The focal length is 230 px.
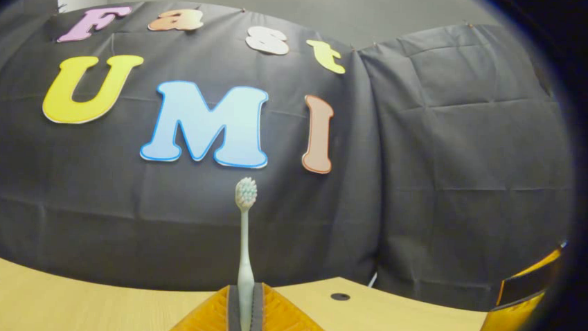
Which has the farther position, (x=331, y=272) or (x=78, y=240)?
(x=331, y=272)

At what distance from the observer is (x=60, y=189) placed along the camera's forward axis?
1.248ft

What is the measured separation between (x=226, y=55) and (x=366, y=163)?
0.900m

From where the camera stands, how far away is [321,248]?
920 millimetres

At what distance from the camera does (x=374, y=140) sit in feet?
3.868

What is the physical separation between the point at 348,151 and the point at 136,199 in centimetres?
96.3

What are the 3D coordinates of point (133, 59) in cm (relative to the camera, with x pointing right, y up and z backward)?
(-59.6, 51.9, -61.7)

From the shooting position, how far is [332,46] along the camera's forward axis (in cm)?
128.3

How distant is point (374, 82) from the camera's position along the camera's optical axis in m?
1.289

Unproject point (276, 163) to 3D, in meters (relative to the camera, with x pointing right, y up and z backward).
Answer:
(-0.068, 0.008, -0.876)

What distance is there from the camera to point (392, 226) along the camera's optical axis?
1.024 meters

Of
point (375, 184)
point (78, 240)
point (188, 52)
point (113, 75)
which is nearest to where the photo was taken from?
point (78, 240)

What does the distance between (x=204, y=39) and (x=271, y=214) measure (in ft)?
3.149

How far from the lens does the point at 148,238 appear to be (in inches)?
20.91

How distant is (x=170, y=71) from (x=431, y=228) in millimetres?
1355

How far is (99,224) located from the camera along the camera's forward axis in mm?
442

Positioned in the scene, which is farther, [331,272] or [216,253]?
[331,272]

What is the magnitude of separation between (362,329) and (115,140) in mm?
928

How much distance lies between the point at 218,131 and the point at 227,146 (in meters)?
0.072

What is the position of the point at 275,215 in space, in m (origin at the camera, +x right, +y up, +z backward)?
(-0.069, -0.218, -0.826)

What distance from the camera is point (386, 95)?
1.217 meters

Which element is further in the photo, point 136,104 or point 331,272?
point 331,272

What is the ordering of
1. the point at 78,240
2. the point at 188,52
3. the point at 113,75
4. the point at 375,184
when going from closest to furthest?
the point at 78,240 → the point at 113,75 → the point at 188,52 → the point at 375,184
